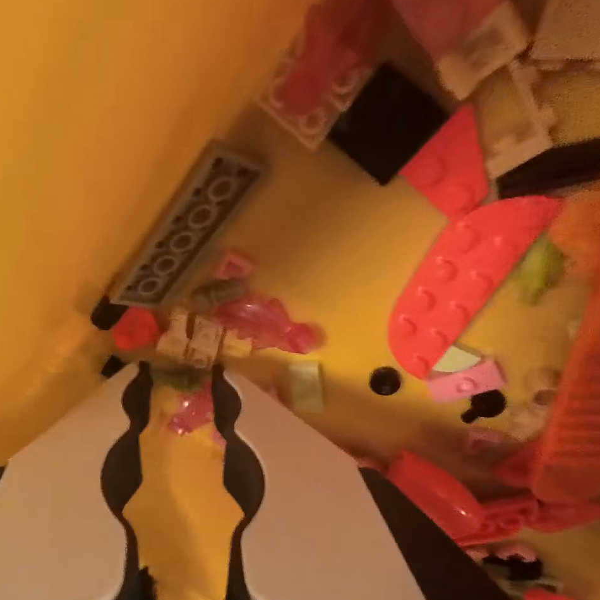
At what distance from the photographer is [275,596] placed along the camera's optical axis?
0.07 m

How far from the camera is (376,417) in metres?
0.15

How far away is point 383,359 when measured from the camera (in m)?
0.14

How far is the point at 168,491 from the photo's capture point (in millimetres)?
147

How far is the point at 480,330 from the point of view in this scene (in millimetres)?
134

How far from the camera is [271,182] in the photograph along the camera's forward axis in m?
0.12

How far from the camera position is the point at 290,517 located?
0.262ft

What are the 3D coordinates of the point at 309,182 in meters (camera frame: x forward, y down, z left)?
(0.124, -0.023, 0.000)

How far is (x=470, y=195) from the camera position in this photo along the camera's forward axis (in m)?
0.12

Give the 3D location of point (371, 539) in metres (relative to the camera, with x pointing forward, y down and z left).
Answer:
(0.078, 0.038, -0.011)

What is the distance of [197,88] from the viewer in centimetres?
9.2
